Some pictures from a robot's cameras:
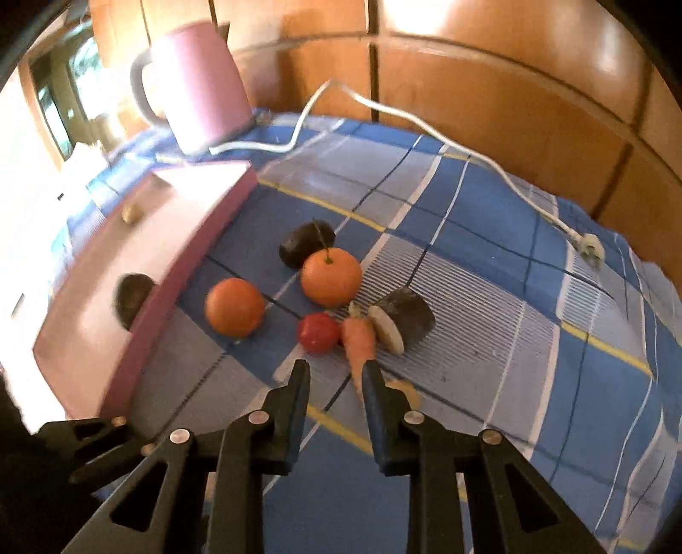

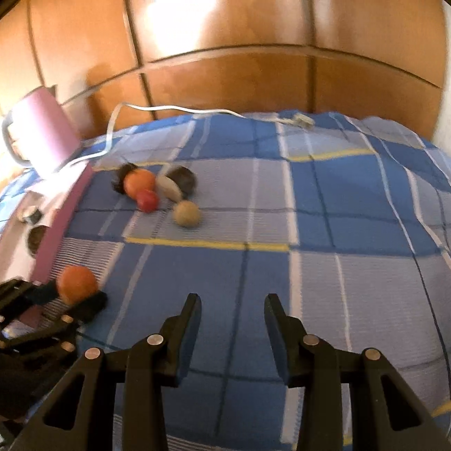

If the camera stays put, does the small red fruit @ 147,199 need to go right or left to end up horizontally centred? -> right
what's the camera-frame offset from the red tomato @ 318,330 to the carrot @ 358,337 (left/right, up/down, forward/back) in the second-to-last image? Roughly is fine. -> right by 2cm, down by 0cm, back by 0cm
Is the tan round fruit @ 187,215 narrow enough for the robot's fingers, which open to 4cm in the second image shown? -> yes
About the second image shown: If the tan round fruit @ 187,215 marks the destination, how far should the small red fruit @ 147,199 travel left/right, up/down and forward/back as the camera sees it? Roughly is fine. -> right by 5cm, down by 2cm, back by 2cm
